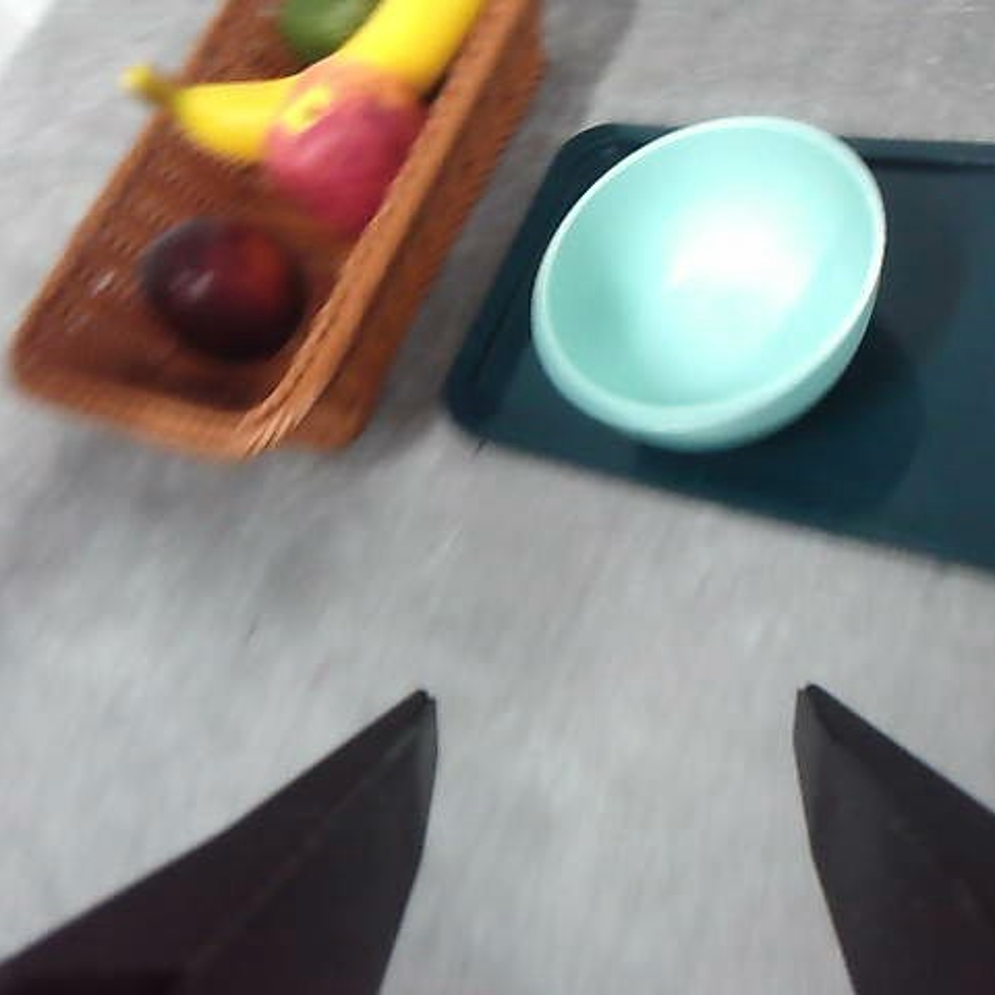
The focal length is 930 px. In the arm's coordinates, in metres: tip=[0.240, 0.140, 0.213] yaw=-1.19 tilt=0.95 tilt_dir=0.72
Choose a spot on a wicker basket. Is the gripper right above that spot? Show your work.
Wicker basket: pixel (359, 309)
Where the gripper would land: (880, 888)
Error right in the image ≈ -0.165 m
Error up in the image ≈ 0.212 m
Image right, in the arm's axes = (cos(yaw), sin(yaw)) = (cos(-1.19), sin(-1.19)) = (0.372, -0.928)
Image up, in the arm's axes = (-sin(yaw), cos(yaw)) = (0.928, 0.372)
Move = error right × image right + error up × image up = -0.165 × (0.372, -0.928) + 0.212 × (0.928, 0.372) = (0.135, 0.232) m
New position = tip + move = (0.240, 0.140) + (0.135, 0.232) = (0.375, 0.372) m
Length of the move = √(0.135² + 0.232²) = 0.268 m
Lined up (within 0.02 m)? 0.268 ≥ 0.02, so no
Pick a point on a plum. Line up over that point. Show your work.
Plum: pixel (229, 289)
Where the gripper would land: (880, 888)
Error right in the image ≈ -0.242 m
Error up in the image ≈ 0.250 m
Image right, in the arm's axes = (cos(yaw), sin(yaw)) = (cos(-1.19), sin(-1.19)) = (0.372, -0.928)
Image up, in the arm's axes = (-sin(yaw), cos(yaw)) = (0.928, 0.372)
Move = error right × image right + error up × image up = -0.242 × (0.372, -0.928) + 0.250 × (0.928, 0.372) = (0.142, 0.318) m
New position = tip + move = (0.240, 0.140) + (0.142, 0.318) = (0.382, 0.458) m
Length of the move = √(0.142² + 0.318²) = 0.348 m
Lined up before the move (within 0.02 m)? 0.348 ≥ 0.02, so no
